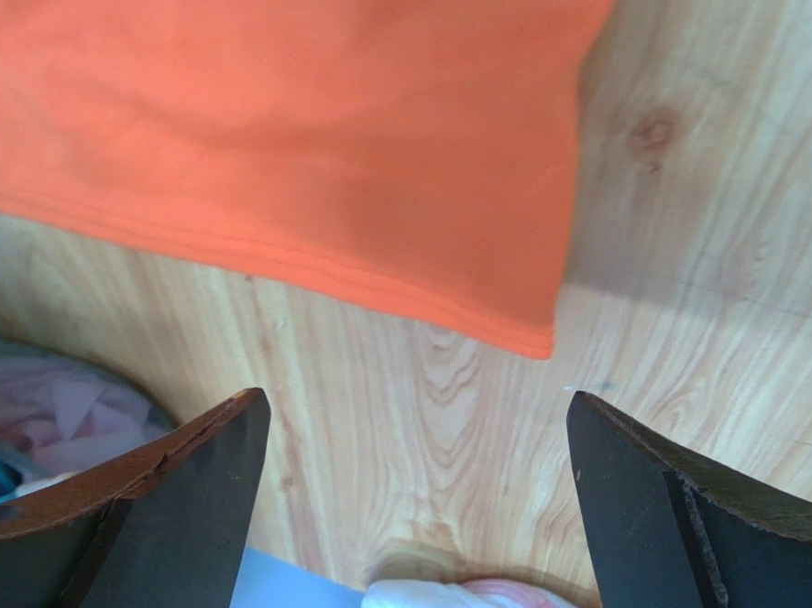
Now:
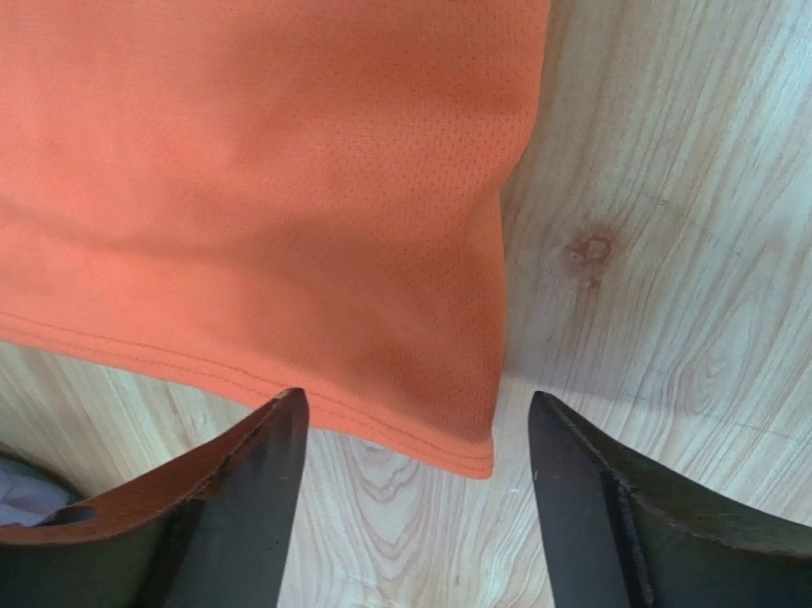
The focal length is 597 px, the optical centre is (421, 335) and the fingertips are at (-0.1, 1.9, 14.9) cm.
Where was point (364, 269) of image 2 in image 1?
[451, 150]
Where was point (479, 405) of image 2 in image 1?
[544, 287]
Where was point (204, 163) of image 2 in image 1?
[320, 51]
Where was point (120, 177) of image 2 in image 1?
[243, 69]
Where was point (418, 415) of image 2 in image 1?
[489, 298]
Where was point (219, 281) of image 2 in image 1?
[318, 171]
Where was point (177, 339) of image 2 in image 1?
[273, 231]
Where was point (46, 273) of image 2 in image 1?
[162, 170]
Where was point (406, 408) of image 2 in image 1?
[479, 292]
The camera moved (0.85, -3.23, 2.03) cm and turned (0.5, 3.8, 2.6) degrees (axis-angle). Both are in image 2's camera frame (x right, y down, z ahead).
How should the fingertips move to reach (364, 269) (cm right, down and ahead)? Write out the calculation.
In image 1: (451, 150)
Lens distortion: small
Corrected for the turn = (451, 150) rotated by (-0.5, -3.8, -2.6) degrees = (403, 156)
Shift in y = 156 − 269 = -113 px
Pixels from centre = 156 − 335 = -179 px
Depth = (focal length × move down − pixels from centre × move ahead) / shift = (597 × (-3.23) − (-179) × 2.03) / (-113) = (-1928.31 − (-363.37)) / (-113) = -1564.94 / (-113) = 13.8 cm
Right of the camera = (x − centre x) × depth / focal length = (364 − 421) × 13.8 / 597 = -1.3 cm
Down from the camera = (y − centre y) × depth / focal length = (269 − 335) × 13.8 / 597 = -1.5 cm
Offset = (right, down, depth) − fingertips = (-1.3, -1.5, 13.8) − (-0.1, 1.9, 14.9) = (-1.2, -3.4, -1.1) cm
Between the fingers? no
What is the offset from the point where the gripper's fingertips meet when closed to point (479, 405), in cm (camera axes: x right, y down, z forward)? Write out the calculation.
In image 1: (544, 287)
Lens distortion: small
Corrected for the turn = (544, 287) rotated by (-0.5, -3.8, -2.6) degrees = (501, 288)
Shift in y = 288 − 405 = -117 px
Pixels from centre = 288 − 335 = -47 px
Depth = (focal length × move down − pixels from centre × move ahead) / shift = (597 × (-3.23) − (-47) × 2.03) / (-117) = (-1928.31 − (-95.41)) / (-117) = -1832.9 / (-117) = 15.7 cm
Right of the camera = (x − centre x) × depth / focal length = (479 − 421) × 15.7 / 597 = 1.5 cm
Down from the camera = (y − centre y) × depth / focal length = (405 − 335) × 15.7 / 597 = 1.8 cm
Offset = (right, down, depth) − fingertips = (1.5, 1.8, 15.7) − (-0.1, 1.9, 14.9) = (1.6, -0.1, 0.8) cm
Between the fingers? maybe
